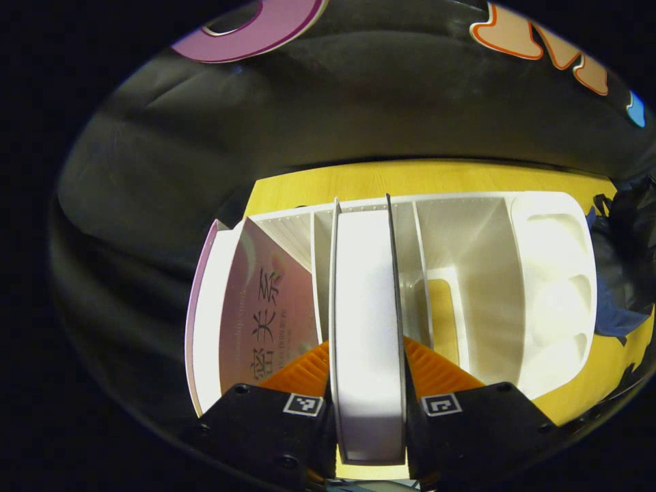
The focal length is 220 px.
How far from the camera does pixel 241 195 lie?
469mm

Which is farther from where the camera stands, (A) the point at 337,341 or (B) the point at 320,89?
(B) the point at 320,89

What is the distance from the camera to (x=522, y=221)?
129 mm

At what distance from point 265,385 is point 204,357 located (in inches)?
1.71

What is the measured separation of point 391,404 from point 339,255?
0.094 meters

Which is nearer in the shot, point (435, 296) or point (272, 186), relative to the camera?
point (435, 296)

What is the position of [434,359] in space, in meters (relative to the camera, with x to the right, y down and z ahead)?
(0.052, 0.067, 0.089)

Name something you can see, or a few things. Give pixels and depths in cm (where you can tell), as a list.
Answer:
- white book (367, 322): 9.9 cm
- pink book (262, 307)
- ribbed white plastic bookshelf (522, 273)

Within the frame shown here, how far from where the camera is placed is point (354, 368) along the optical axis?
86 mm

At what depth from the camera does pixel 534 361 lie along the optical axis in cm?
9.4

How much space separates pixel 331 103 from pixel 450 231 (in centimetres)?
25.8

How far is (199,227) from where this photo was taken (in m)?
0.457

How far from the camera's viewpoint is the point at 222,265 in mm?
116

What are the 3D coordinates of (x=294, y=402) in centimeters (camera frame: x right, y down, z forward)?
(-1.7, 6.7, 6.3)

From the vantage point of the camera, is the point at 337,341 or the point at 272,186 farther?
the point at 272,186

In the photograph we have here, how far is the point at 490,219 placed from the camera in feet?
0.535

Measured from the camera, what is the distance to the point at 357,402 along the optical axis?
0.076 metres

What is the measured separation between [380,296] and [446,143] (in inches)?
14.14
